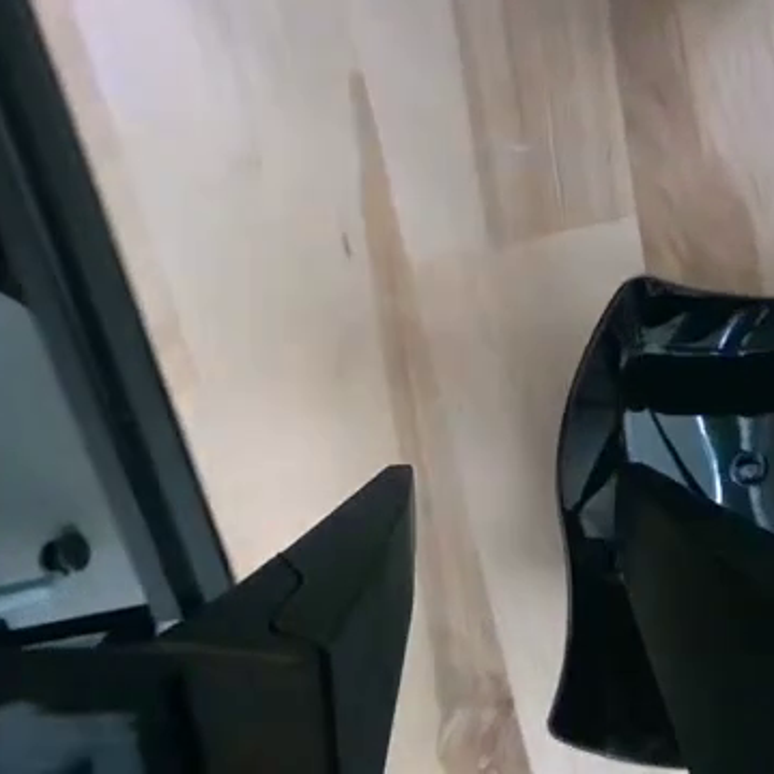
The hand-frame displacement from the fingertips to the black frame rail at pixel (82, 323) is 3.2 in left, 0.8 in up and 1.2 in forward.
